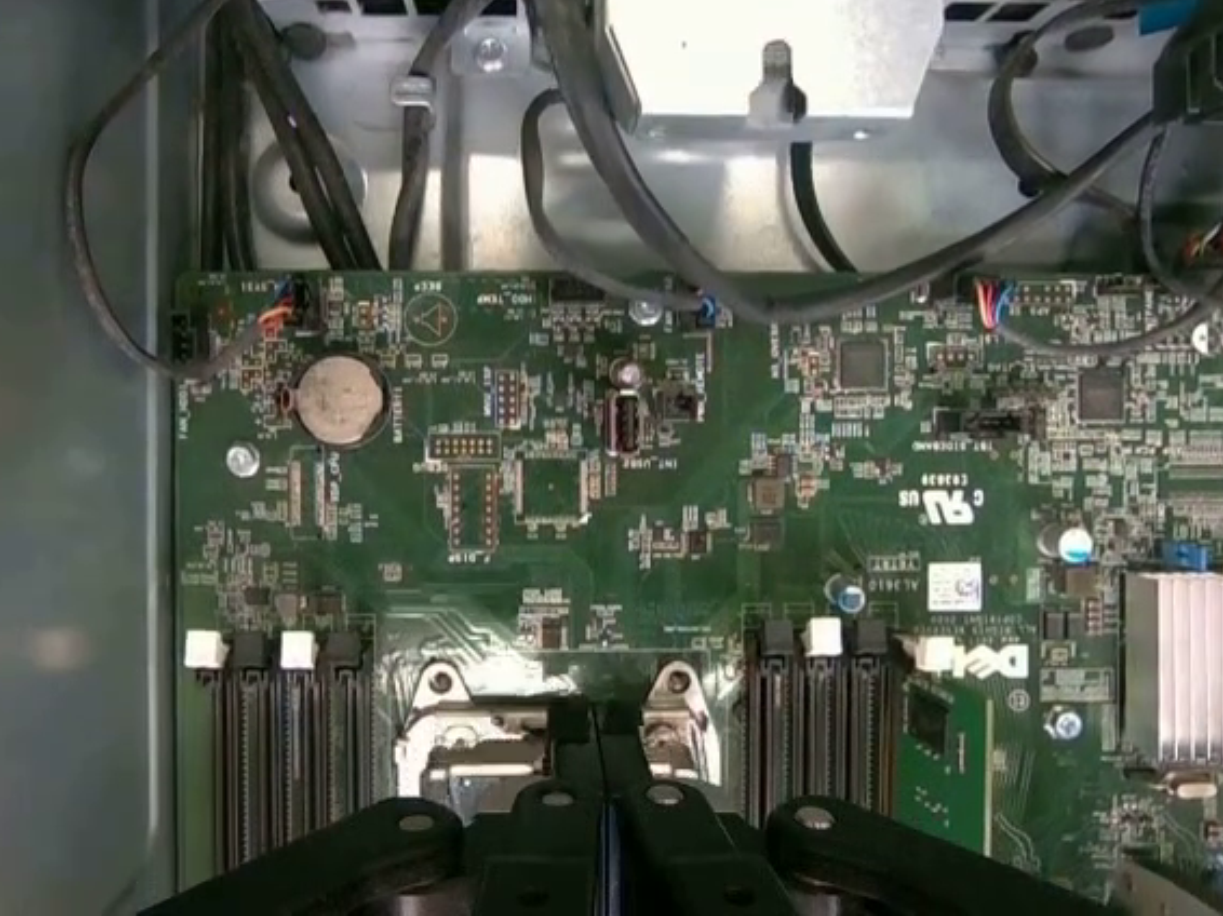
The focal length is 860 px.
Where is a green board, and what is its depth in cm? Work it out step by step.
Pixel: (798, 467)
Opposite edges: (176, 477), (1119, 608)
Size in the image = √((1119 − 176)² + (608 − 477)²) = 952 px
Real size ≈ 22.7 cm
Distance = focal length × real size ÷ size in the image = 860 × 22.7 ÷ 952 = 20.5 cm
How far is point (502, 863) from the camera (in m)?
0.092
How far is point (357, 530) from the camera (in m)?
0.201
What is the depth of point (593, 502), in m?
0.202
